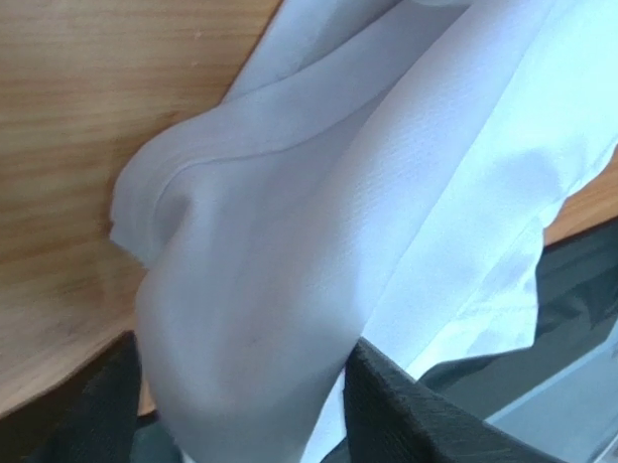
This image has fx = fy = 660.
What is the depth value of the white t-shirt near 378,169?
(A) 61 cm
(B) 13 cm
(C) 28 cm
B
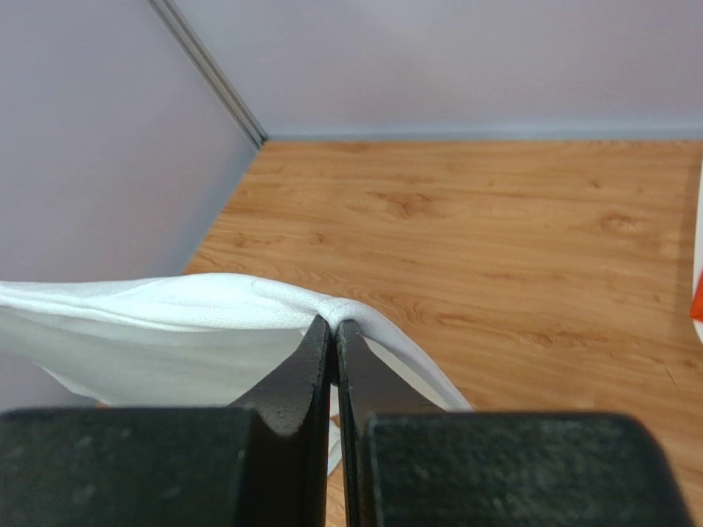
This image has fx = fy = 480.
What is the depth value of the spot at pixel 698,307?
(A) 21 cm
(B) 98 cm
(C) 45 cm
C
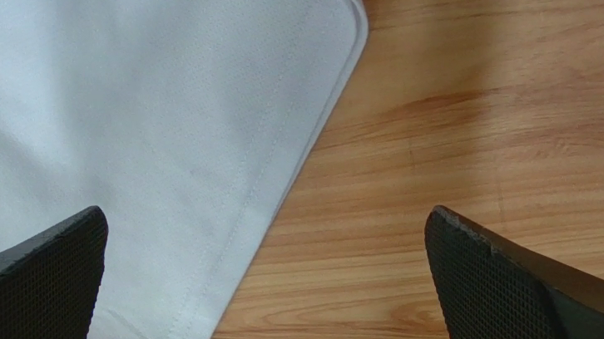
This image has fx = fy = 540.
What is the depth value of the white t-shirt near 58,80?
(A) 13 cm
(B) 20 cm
B
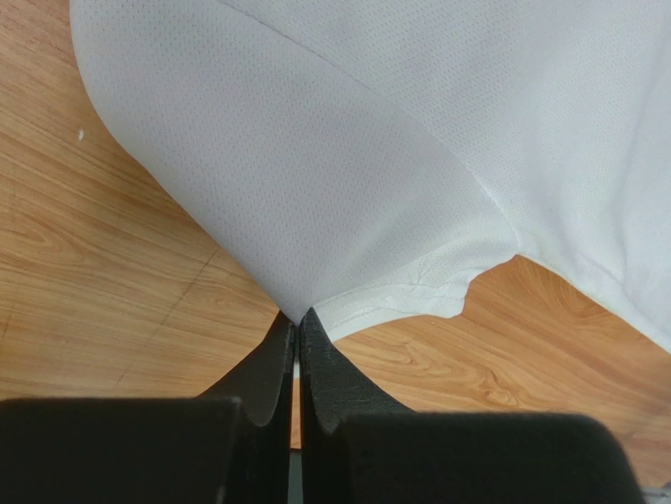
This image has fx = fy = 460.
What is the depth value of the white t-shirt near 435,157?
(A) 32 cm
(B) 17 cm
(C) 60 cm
B
